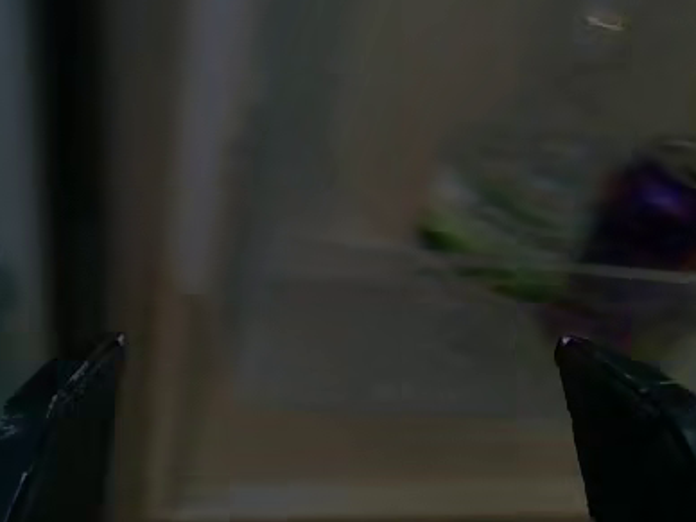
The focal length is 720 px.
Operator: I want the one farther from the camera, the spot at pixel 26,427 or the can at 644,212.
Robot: the can at 644,212
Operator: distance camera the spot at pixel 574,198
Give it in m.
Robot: 0.317m
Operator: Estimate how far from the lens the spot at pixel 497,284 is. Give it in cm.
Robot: 31.7cm
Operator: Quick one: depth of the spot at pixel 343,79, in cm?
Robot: 33.6cm
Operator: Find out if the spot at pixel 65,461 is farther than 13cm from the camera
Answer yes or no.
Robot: no
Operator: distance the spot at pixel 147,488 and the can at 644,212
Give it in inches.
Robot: 14.8in
